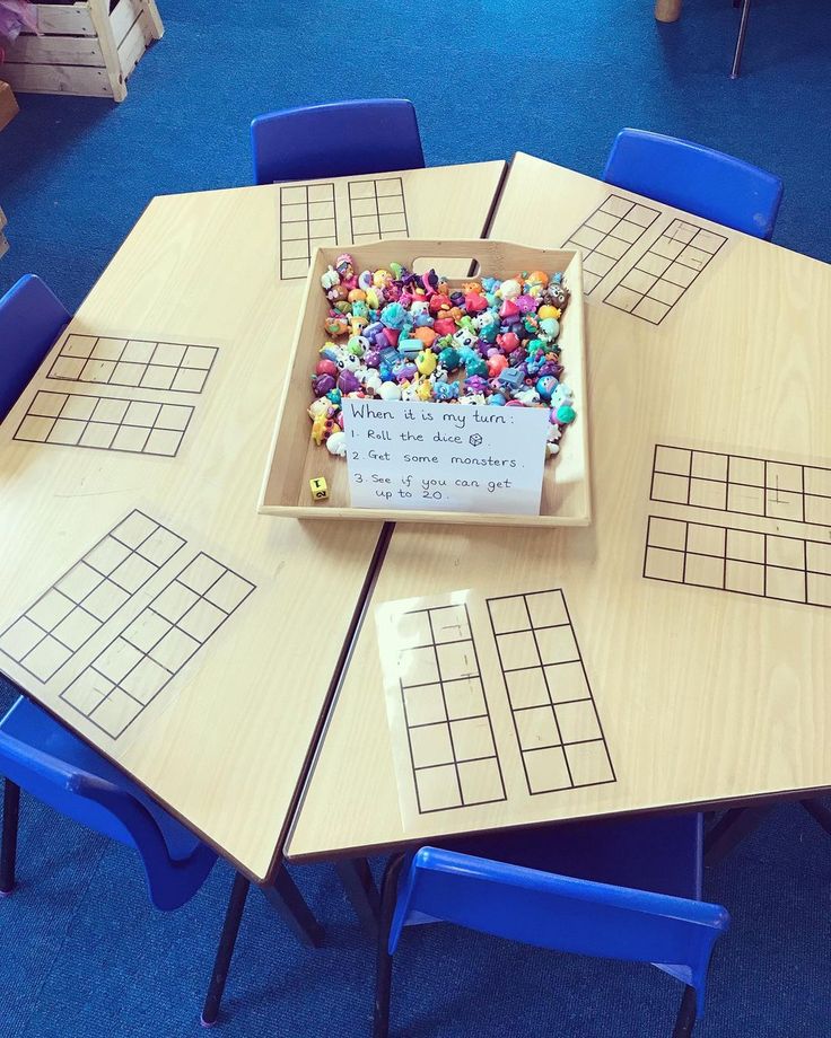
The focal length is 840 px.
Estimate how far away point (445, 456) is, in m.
1.082
